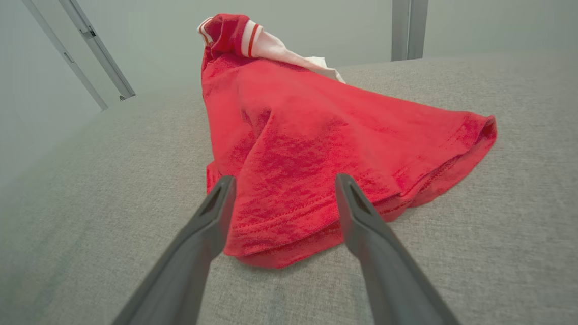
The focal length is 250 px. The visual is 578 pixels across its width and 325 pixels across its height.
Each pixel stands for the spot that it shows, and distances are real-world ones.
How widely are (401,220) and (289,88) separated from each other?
121 mm

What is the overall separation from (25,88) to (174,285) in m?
0.978

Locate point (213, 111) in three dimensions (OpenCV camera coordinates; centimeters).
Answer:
(-7.4, -5.0, 24.3)

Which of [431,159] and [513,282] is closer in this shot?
[513,282]

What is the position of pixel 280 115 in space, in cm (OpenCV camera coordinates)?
(-0.5, -2.8, 15.0)

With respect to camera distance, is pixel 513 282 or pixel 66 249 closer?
pixel 513 282

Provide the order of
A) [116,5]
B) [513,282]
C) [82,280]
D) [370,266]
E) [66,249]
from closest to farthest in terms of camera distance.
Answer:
1. [370,266]
2. [513,282]
3. [82,280]
4. [66,249]
5. [116,5]

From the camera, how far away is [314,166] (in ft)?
0.514

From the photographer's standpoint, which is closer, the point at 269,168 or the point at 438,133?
the point at 269,168

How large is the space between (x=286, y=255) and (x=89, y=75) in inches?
42.43

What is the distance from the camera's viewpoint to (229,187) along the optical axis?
0.320ft

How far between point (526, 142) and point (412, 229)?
0.120 meters

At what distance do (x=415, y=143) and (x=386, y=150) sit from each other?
0.94 inches

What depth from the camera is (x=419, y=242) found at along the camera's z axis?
15.4 cm

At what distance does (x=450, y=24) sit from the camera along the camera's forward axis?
22.32 inches

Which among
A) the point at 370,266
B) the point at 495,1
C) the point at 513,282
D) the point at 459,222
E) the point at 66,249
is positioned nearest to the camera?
the point at 370,266

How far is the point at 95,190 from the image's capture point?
0.275 meters

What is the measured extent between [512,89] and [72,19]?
46.52 inches

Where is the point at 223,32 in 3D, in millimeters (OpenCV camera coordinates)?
(-69, -136, 259)

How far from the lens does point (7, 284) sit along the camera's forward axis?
216mm

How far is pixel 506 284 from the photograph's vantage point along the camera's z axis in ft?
0.427

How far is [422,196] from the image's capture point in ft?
0.559

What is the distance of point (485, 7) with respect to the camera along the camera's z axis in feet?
1.732
